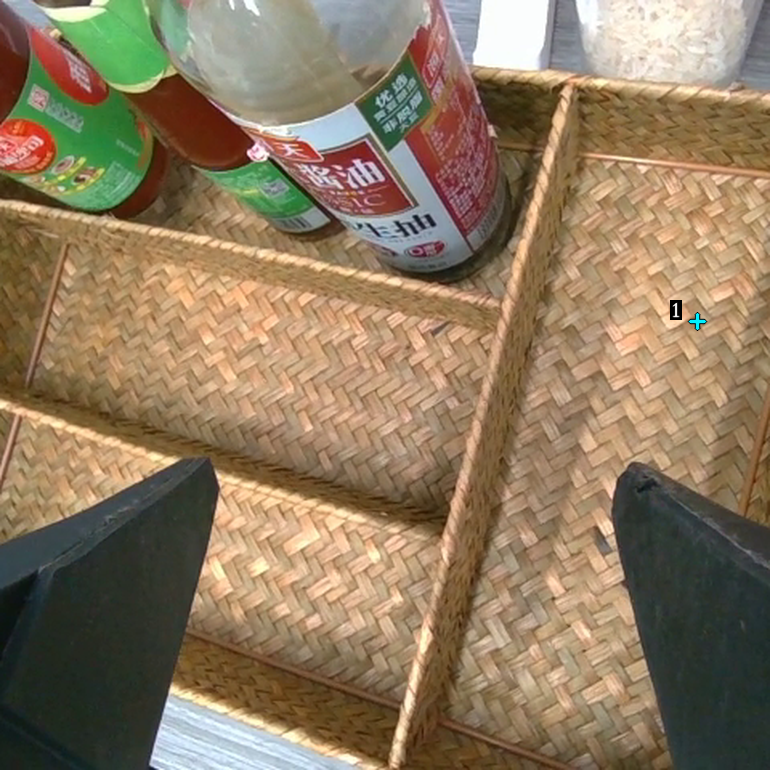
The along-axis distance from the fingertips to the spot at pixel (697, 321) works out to 11.9 centimetres.
